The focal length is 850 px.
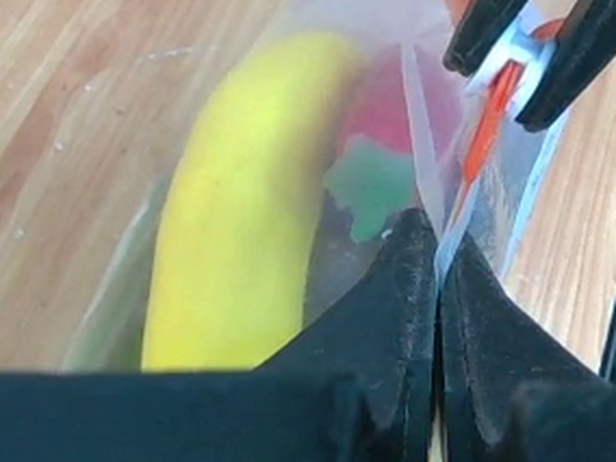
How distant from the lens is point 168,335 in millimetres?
195

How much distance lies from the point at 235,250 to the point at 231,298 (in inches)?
0.42

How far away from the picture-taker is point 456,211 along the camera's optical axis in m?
0.13

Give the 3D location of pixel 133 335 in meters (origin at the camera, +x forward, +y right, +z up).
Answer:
(0.355, -0.067, -0.040)

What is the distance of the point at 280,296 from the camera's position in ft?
0.63

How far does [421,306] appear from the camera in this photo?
101 mm

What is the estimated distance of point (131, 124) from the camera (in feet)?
1.24

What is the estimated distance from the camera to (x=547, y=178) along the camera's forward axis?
40.2 centimetres

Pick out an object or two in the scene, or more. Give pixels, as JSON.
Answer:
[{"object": "zip-top bag", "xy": [352, 7]}]

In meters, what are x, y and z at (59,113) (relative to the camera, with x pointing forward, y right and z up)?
(0.375, -0.104, 0.051)

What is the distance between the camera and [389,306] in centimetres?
10.1

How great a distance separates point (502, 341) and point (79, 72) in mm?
326

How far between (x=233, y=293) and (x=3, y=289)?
0.619 ft

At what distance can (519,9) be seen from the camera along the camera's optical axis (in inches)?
4.72

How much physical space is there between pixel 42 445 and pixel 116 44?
372 mm
